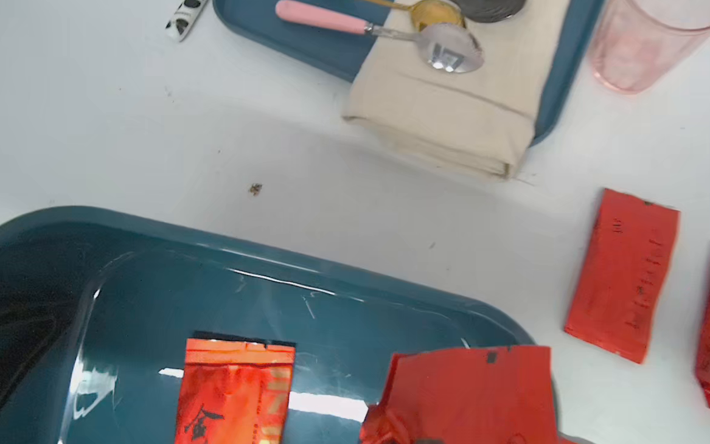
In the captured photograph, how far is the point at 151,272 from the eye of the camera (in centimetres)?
23.4

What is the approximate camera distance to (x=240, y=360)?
23.6cm

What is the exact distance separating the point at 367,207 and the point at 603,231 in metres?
0.168

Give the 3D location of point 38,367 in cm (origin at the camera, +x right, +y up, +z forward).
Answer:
(-16.4, -7.0, 22.1)

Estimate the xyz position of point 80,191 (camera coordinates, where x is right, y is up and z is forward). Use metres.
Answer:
(-0.216, 0.022, 0.331)

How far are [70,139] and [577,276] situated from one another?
16.09 inches

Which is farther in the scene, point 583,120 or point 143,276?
point 583,120

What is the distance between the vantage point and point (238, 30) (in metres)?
0.353

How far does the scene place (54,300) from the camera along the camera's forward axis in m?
0.216

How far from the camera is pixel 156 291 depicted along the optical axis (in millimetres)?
236

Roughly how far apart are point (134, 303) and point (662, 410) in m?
0.331

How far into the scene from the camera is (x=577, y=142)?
0.310 metres

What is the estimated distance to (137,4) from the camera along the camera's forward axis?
15.07 inches

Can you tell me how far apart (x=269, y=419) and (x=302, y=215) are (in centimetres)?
13.3

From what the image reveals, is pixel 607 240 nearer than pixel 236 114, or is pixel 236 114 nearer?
pixel 607 240

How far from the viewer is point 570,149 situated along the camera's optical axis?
12.16 inches

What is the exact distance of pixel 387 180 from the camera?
0.312 metres

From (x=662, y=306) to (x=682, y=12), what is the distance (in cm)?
20.2

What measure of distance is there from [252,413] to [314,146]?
18.3cm

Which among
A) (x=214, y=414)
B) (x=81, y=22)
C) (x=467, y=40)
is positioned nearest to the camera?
(x=214, y=414)

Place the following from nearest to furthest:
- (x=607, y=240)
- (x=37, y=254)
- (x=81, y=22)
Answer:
(x=37, y=254) → (x=607, y=240) → (x=81, y=22)

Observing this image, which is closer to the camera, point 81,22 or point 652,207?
point 652,207

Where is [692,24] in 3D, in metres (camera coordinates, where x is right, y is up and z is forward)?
(0.244, 0.133, 0.282)
